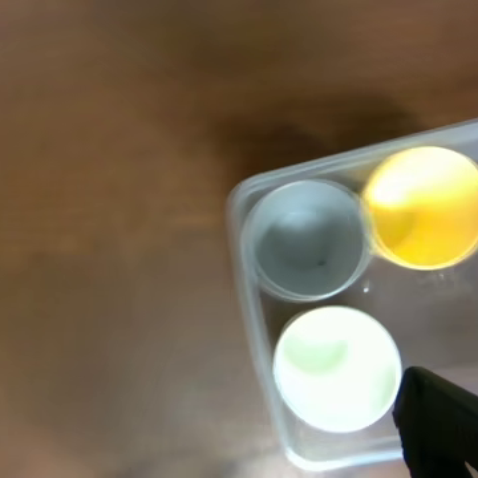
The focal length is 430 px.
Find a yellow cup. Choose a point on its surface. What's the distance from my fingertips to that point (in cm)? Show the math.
Where the fingertips would meet: at (177, 392), depth ≈ 9.5 cm
Yellow cup: at (430, 201), depth ≈ 30.1 cm
Ahead = object depth − fingertip depth = 30.1 − 9.5 = 20.6 cm
Right of the fingertips ≈ 17.6 cm
Down from the fingertips ≈ -6.1 cm
Total distance = √(ahead² + right² + down²) = √(20.6² + 17.6² + (-6.1)²) = 27.8 cm
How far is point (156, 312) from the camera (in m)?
0.376
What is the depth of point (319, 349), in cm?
27.6
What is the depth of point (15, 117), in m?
0.399
